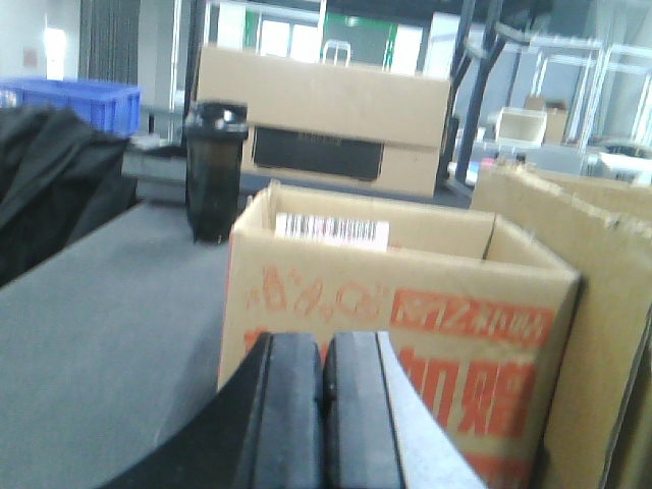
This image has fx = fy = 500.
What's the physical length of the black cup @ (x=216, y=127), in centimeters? ~20.9 cm
